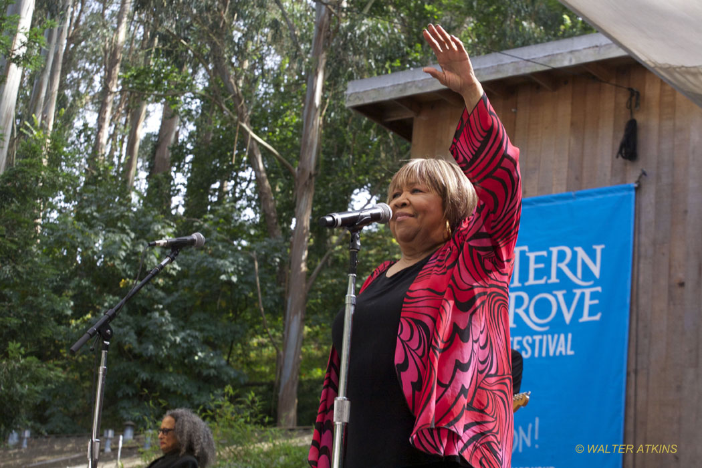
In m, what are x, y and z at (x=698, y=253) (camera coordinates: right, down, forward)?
(2.10, 0.11, 4.66)

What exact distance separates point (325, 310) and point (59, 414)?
5.85 meters

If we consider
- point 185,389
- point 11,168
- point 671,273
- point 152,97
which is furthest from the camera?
point 152,97

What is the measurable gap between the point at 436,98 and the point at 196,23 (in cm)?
1068

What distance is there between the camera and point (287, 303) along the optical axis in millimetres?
15320

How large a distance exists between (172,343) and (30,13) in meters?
6.36

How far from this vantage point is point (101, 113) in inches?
868

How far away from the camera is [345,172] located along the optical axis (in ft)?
56.6

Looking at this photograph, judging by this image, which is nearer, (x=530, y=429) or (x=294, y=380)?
(x=530, y=429)

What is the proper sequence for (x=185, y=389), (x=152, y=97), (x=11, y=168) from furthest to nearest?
(x=152, y=97)
(x=185, y=389)
(x=11, y=168)

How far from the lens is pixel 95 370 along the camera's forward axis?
4020mm

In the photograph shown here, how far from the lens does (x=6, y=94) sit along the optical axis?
1248 cm

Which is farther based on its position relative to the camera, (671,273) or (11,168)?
(11,168)

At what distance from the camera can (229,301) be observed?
16.2m

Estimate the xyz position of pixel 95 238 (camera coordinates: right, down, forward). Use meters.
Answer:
(-4.79, 0.08, 14.51)

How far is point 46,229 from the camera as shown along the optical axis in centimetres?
1458

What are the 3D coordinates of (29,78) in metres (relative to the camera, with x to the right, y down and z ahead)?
(-8.83, -4.26, 21.23)

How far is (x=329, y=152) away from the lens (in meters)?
17.9

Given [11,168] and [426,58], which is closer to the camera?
[11,168]

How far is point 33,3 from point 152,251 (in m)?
4.74

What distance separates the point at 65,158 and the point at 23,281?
4.96m

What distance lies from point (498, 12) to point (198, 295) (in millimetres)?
9037

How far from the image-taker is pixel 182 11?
15.6 meters
